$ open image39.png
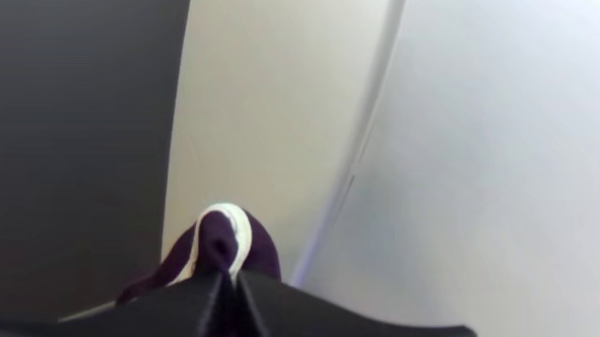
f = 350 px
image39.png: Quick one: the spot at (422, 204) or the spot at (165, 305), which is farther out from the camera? spot at (422, 204)
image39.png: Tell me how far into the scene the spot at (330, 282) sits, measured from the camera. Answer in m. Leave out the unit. 0.732
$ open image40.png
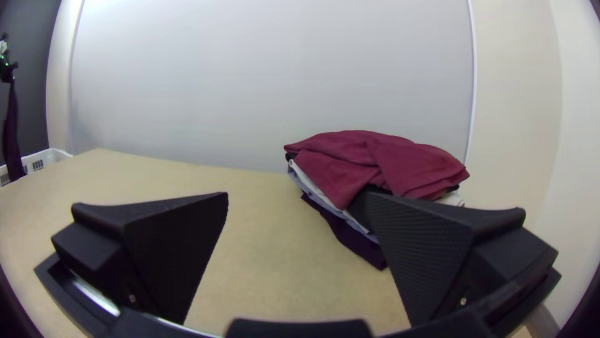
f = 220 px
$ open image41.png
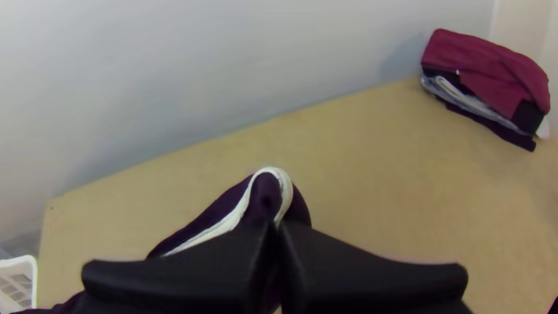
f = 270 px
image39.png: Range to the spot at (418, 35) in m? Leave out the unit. 0.502
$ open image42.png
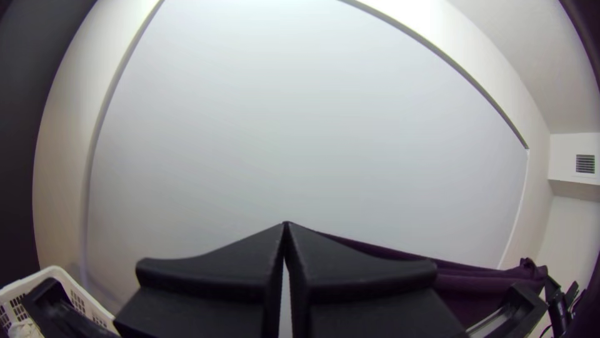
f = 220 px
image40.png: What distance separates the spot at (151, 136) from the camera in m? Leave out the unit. 0.651
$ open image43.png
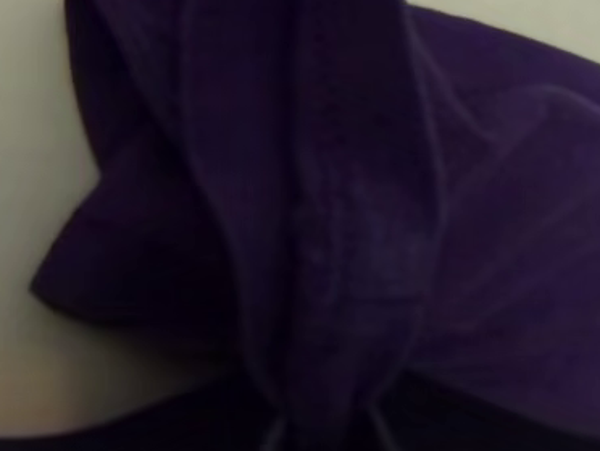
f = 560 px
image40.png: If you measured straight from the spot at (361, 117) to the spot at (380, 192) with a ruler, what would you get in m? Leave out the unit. 0.368
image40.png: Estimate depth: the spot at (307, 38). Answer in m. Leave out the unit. 0.562
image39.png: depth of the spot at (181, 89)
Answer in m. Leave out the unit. 0.900
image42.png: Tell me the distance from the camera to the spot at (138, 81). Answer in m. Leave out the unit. 0.537
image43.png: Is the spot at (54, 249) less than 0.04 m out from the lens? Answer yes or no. No
